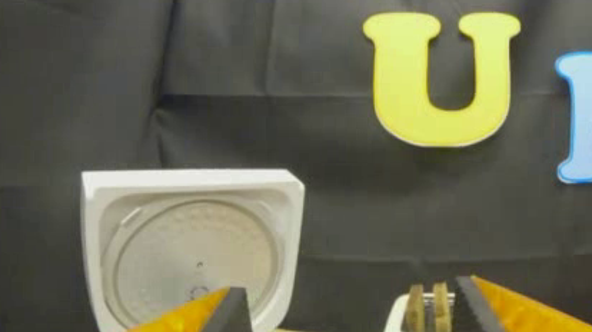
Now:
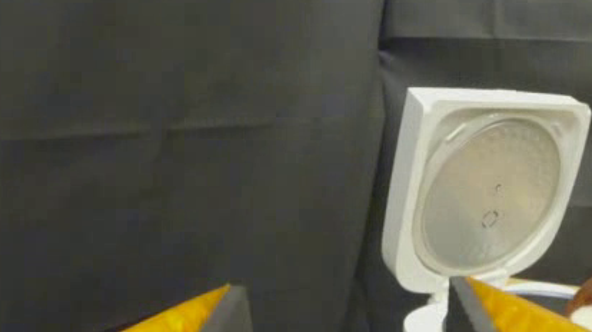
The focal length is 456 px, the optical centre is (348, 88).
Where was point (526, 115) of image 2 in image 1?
[218, 196]
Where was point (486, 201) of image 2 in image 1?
[190, 278]
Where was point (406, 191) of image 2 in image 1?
[90, 272]
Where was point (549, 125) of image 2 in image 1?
[251, 203]
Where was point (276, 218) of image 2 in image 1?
[55, 279]
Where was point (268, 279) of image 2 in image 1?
out of view
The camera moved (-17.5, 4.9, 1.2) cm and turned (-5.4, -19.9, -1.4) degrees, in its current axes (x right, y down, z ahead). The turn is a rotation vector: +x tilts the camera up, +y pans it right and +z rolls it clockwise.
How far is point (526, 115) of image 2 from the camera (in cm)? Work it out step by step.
Match in image 1: (218, 196)
Lens distortion: too large to triangulate
Depth: about 46.9 cm
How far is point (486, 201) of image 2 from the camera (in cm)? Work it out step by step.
Match in image 1: (190, 278)
Lens distortion: too large to triangulate
Depth: about 49.3 cm
